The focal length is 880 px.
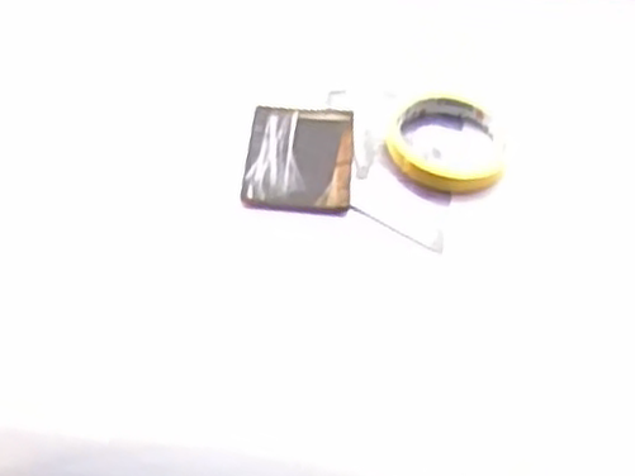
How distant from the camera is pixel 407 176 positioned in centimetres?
62.4

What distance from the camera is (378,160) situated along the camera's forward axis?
0.634 m

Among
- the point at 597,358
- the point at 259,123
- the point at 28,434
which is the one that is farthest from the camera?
the point at 259,123

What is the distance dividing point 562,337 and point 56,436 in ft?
1.006

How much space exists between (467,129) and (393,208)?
0.105m

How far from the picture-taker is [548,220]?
60.7 cm

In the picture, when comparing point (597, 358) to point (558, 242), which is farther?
point (558, 242)

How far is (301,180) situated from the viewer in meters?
0.613

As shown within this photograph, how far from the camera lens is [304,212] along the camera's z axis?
60.4cm

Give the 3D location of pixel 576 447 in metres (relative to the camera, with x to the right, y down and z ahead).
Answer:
(0.152, 0.123, 0.513)

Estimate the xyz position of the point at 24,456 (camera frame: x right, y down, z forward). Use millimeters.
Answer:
(-160, 120, 482)

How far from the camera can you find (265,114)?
0.653 m

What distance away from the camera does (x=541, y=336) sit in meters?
0.553

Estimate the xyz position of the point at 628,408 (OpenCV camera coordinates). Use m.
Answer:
(0.184, 0.101, 0.519)

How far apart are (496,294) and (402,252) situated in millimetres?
69

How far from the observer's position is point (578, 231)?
23.50 inches

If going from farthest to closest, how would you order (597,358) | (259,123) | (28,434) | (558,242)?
(259,123) > (558,242) > (597,358) > (28,434)

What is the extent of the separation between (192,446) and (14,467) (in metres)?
0.097

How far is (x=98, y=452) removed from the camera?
0.485 meters

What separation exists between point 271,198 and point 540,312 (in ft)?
0.636

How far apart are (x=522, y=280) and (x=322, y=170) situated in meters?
0.159

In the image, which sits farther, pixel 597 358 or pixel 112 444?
pixel 597 358
